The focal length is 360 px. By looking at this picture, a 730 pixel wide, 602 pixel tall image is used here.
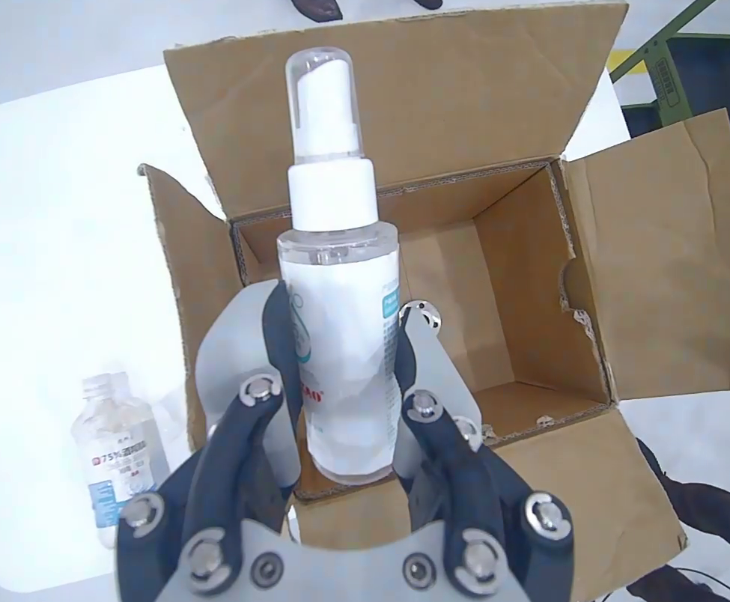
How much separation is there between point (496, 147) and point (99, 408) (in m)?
0.46

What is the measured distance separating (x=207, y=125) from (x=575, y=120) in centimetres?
29.0

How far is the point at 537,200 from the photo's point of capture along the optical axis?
1.192 ft

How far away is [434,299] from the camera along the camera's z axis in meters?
0.47

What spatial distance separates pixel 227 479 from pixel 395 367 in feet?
0.22

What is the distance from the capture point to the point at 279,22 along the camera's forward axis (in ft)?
3.67

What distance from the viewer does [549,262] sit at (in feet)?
1.21

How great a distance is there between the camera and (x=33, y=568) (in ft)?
1.17

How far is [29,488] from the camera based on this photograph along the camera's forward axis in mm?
366

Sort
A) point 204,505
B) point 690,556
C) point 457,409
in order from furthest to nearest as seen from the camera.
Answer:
point 690,556
point 457,409
point 204,505

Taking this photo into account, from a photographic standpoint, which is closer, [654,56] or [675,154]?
[675,154]

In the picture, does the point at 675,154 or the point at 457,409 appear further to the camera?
the point at 675,154

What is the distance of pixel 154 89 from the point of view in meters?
0.43

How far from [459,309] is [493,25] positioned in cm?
31.2

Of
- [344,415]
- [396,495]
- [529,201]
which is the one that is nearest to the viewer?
[344,415]

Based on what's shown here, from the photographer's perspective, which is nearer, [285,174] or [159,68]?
[285,174]

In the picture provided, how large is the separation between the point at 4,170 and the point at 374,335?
1.804 ft

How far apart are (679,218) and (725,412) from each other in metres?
1.52

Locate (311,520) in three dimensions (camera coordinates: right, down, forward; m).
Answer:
(-0.041, 0.169, 0.263)

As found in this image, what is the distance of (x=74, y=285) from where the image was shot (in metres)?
0.40

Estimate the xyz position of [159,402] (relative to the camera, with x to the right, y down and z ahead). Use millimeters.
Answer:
(-245, 121, 404)

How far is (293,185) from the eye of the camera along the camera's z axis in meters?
0.11

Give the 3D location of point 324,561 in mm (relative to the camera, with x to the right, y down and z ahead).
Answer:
(-7, 44, 56)
